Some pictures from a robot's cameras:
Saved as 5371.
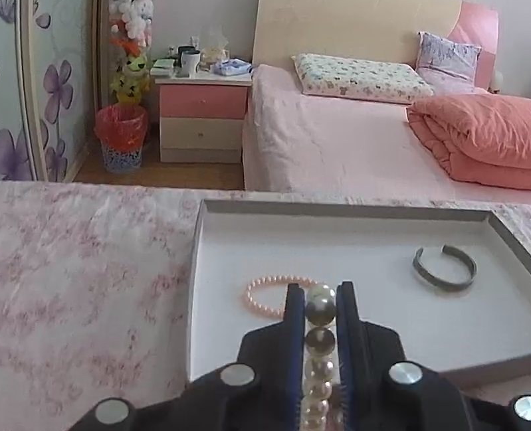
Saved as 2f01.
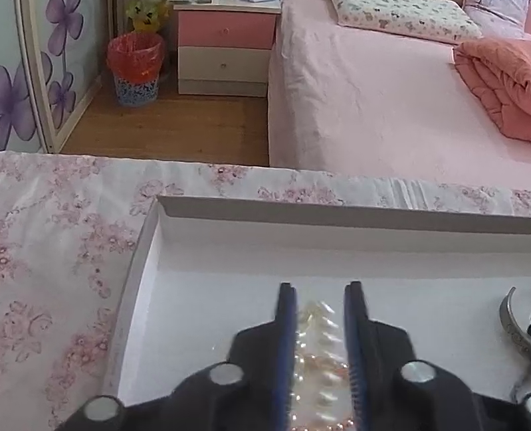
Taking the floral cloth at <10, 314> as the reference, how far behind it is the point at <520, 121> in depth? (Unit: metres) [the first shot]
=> 0.883
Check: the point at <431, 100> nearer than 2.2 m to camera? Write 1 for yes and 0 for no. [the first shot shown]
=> 1
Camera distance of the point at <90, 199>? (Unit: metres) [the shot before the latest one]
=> 0.435
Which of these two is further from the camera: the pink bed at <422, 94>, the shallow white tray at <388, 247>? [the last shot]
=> pink bed
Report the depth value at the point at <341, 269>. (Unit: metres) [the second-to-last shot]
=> 0.368
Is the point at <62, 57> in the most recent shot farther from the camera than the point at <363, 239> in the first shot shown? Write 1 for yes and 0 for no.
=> 1
